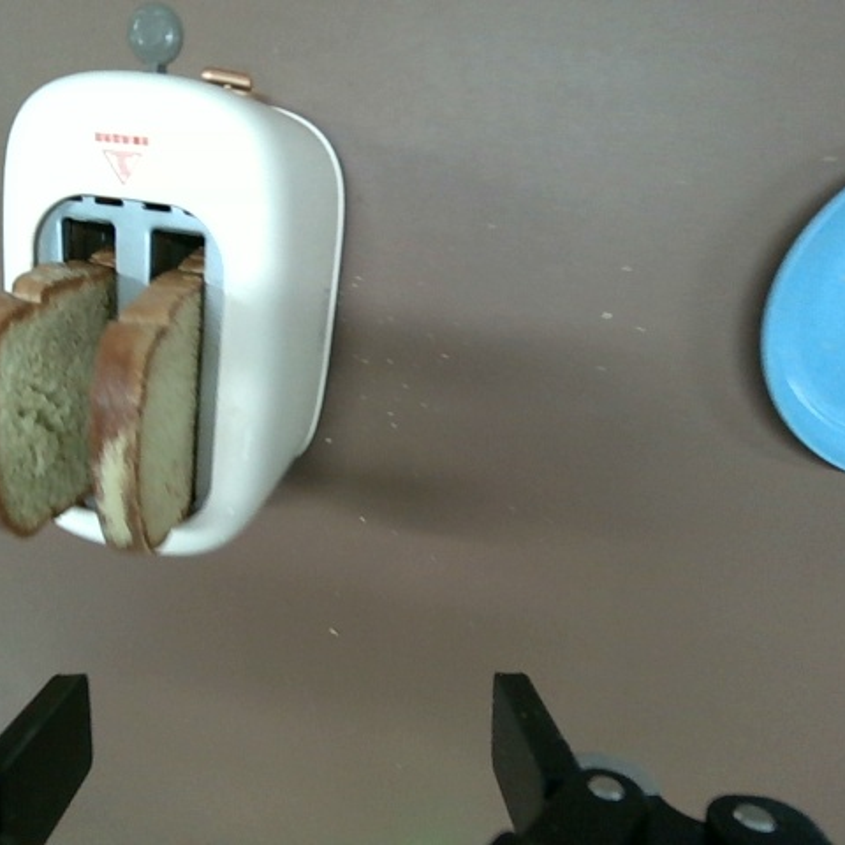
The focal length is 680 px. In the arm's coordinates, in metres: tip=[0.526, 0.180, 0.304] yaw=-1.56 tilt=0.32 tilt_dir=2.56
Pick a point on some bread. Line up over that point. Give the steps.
Bread: pixel (23, 351)
Going straight down, the gripper lands at: (404, 363)
Gap right in the image ≈ -0.129 m
Gap up in the image ≈ 0.055 m
Image right, in the arm's axes = (cos(yaw), sin(yaw)) = (cos(-1.56), sin(-1.56)) = (0.011, -1.000)
Image up, in the arm's axes = (-sin(yaw), cos(yaw)) = (1.000, 0.011)
Move = gap right × image right + gap up × image up = -0.129 × (0.011, -1.000) + 0.055 × (1.000, 0.011) = (0.054, 0.130) m
Goal = tip + move = (0.526, 0.180) + (0.054, 0.130) = (0.580, 0.310) m
Distance to move = √(0.054² + 0.130²) = 0.141 m
Already lined up (within 0.02 m)? 0.141 ≥ 0.02, so no
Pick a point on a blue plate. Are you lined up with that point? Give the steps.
Blue plate: pixel (830, 308)
Going straight down, the gripper lands at: (404, 363)
Gap right in the image ≈ 0.248 m
Gap up in the image ≈ 0.041 m
Image right, in the arm's axes = (cos(yaw), sin(yaw)) = (cos(-1.56), sin(-1.56)) = (0.011, -1.000)
Image up, in the arm's axes = (-sin(yaw), cos(yaw)) = (1.000, 0.011)
Move = gap right × image right + gap up × image up = 0.248 × (0.011, -1.000) + 0.041 × (1.000, 0.011) = (0.044, -0.248) m
Goal = tip + move = (0.526, 0.180) + (0.044, -0.248) = (0.570, -0.068) m
Distance to move = √(0.044² + (-0.248)²) = 0.252 m
Lined up (within 0.02 m)? 0.252 ≥ 0.02, so no
